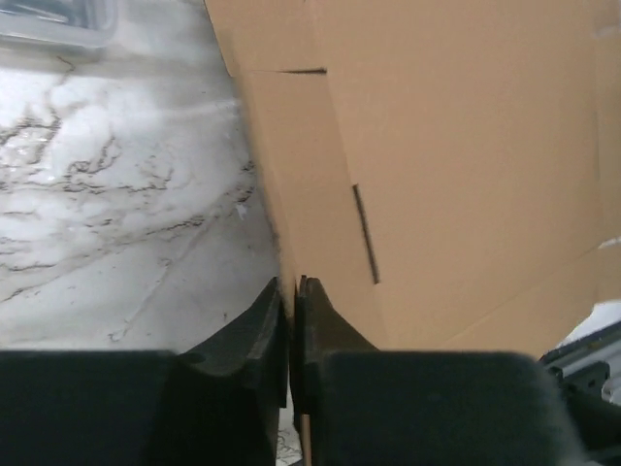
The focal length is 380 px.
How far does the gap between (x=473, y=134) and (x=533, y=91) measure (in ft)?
0.220

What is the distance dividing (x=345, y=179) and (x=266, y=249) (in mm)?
65

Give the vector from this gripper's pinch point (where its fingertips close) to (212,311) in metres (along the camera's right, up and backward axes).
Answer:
(-0.053, -0.024, -0.075)

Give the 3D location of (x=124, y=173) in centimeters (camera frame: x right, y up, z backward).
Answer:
(-9.8, 3.3, -19.6)

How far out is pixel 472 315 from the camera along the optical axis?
0.285m

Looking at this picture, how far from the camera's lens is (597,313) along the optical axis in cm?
45.7

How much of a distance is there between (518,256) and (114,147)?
0.289 meters

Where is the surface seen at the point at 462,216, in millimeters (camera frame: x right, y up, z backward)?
(107, 16, -273)

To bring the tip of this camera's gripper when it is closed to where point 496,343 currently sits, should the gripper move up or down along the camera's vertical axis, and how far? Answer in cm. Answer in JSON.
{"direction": "down", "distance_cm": 6.3}

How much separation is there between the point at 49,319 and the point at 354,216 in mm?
172

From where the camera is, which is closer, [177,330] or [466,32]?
[177,330]

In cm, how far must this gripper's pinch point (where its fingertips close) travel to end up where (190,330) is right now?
10.1

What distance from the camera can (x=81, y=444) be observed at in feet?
0.096

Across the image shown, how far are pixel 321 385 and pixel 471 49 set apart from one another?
29.4cm

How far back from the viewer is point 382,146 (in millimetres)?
244

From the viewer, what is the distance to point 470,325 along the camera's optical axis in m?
0.286

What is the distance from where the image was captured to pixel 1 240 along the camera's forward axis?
173 millimetres

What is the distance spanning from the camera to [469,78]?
0.871ft

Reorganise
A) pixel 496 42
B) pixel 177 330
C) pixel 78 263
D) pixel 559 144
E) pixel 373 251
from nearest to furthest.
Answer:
pixel 78 263, pixel 177 330, pixel 373 251, pixel 496 42, pixel 559 144

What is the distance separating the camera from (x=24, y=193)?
0.577ft

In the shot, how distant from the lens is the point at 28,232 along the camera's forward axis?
0.178 m

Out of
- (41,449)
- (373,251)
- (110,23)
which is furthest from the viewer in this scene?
(373,251)

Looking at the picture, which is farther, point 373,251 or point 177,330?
point 373,251

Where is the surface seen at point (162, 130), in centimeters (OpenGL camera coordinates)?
(-8.1, 5.7, -20.3)

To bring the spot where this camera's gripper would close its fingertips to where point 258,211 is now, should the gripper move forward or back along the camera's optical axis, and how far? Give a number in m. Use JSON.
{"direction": "forward", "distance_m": 0.084}

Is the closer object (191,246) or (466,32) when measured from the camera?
(191,246)

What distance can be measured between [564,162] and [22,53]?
36.2 centimetres
